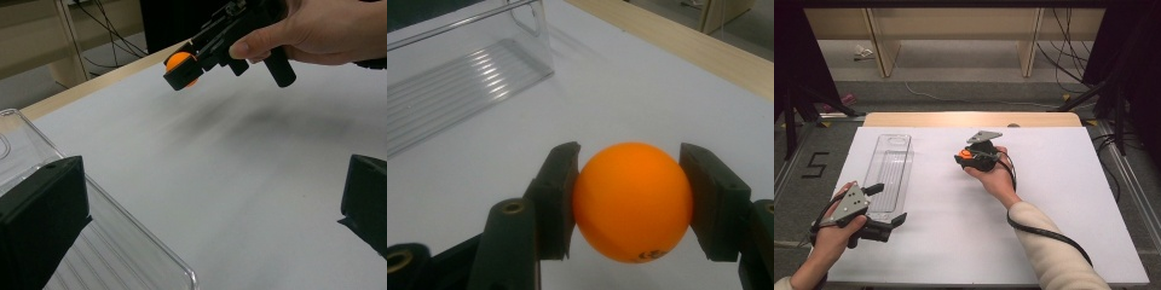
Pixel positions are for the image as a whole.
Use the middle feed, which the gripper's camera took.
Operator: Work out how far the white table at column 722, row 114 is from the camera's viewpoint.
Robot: 209 millimeters
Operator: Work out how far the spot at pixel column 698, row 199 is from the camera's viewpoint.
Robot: 75 millimeters
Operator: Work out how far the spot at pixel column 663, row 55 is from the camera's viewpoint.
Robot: 269 millimeters
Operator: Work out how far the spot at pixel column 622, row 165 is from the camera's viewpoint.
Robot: 68 millimeters
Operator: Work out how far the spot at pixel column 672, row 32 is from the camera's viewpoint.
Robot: 340 millimeters
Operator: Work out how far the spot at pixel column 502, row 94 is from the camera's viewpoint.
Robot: 244 millimeters
